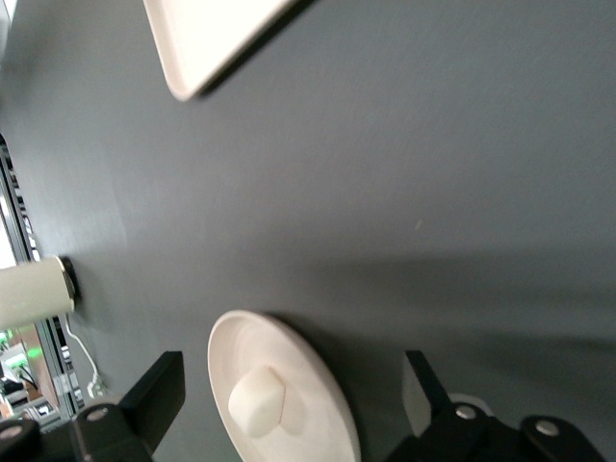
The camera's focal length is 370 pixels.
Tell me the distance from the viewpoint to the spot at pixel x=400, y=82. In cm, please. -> 21 centimeters or so.
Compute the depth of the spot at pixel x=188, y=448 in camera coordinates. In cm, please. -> 58 centimeters or so.
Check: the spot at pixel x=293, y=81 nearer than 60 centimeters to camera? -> Yep.
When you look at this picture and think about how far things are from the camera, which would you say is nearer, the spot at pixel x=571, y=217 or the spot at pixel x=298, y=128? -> It's the spot at pixel x=571, y=217.
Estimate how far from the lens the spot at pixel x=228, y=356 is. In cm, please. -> 39 centimeters or so.
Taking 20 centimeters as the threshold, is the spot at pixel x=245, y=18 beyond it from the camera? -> Yep.
